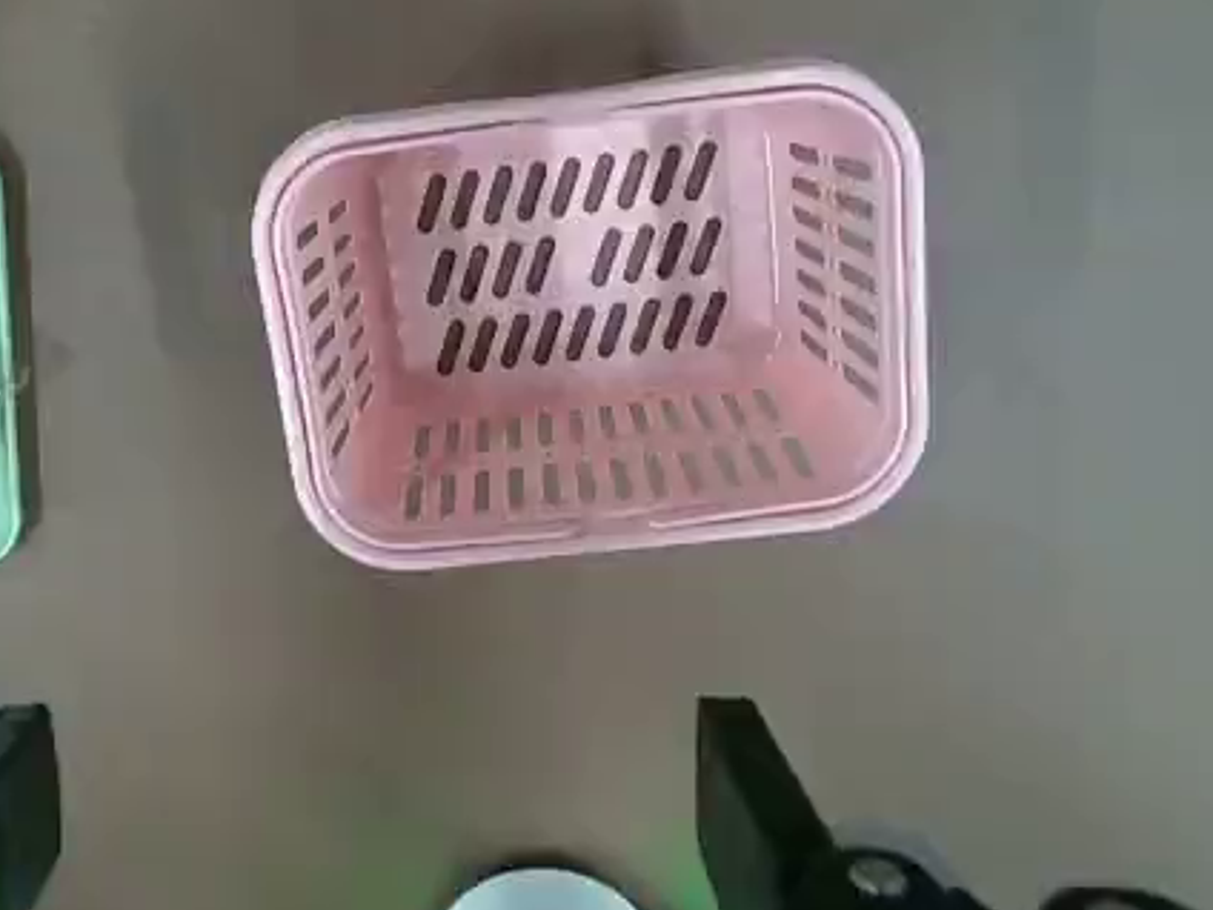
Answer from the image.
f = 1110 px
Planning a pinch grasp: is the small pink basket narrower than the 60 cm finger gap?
yes
